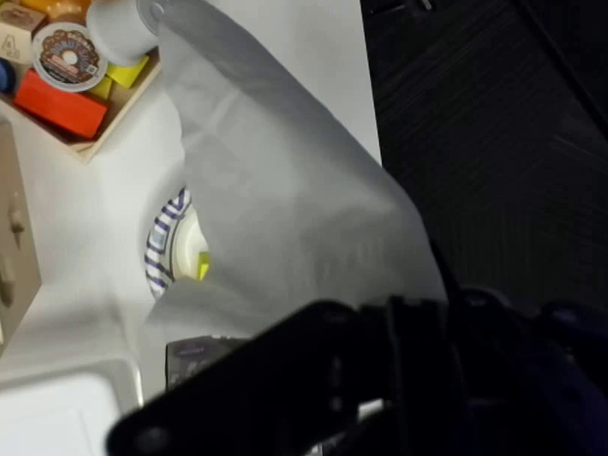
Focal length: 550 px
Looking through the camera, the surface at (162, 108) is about 0.46 metres away.
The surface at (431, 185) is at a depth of 1.42 metres.
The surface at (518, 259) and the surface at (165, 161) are 1.30 metres apart.
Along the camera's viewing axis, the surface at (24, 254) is 0.43 metres out.
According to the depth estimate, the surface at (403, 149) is 1.37 metres from the camera.
